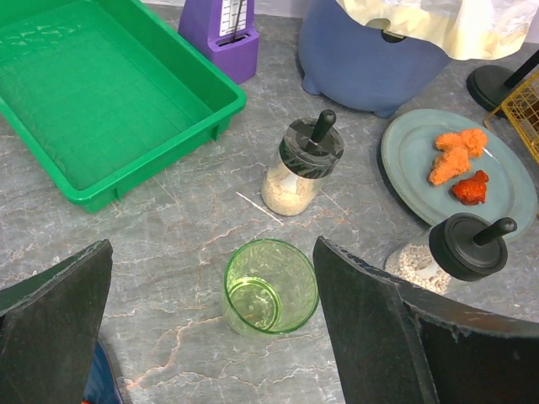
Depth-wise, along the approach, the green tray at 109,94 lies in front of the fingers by 13.9in.
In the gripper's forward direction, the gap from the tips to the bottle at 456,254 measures 3.6in.
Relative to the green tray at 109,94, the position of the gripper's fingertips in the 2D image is lower.
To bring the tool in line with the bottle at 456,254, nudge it right.
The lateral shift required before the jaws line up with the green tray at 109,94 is 5.8in to the left.
